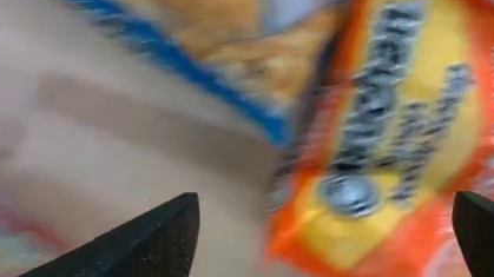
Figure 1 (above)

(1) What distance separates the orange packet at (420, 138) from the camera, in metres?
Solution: About 0.140 metres
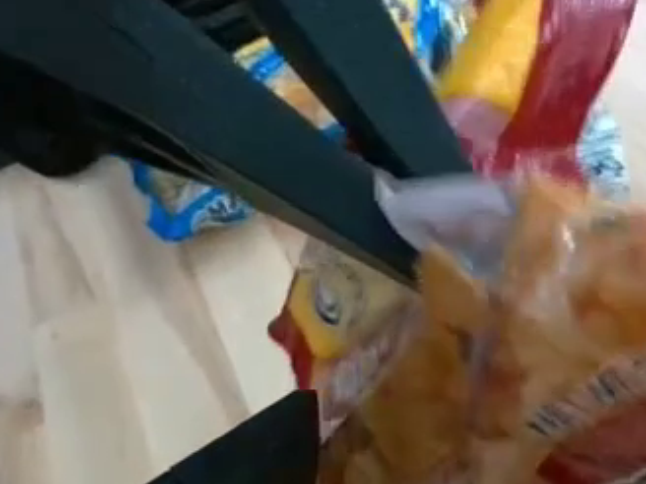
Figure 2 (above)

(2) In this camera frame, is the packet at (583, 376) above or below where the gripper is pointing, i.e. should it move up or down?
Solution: Up
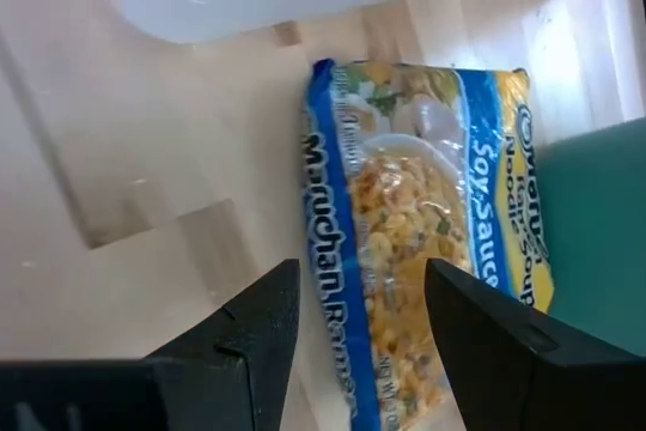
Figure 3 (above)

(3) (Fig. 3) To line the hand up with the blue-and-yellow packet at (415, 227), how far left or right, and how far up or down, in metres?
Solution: Right 0.016 metres, then up 0.007 metres
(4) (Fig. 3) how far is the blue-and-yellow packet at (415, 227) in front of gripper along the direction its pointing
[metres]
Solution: About 0.022 metres
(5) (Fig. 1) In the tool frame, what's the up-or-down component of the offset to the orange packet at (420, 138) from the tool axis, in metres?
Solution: Up 0.010 metres
